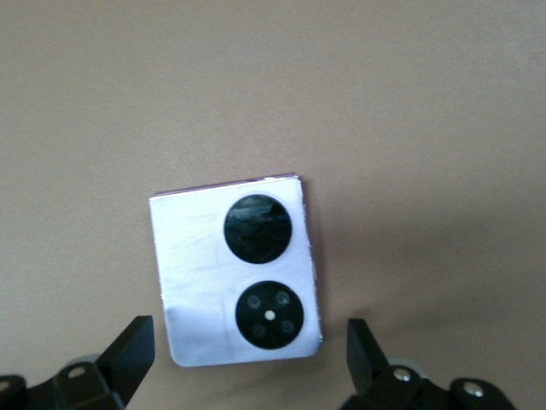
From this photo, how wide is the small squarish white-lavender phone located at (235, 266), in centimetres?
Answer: 7.3
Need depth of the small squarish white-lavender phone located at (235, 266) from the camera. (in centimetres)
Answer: 15.3
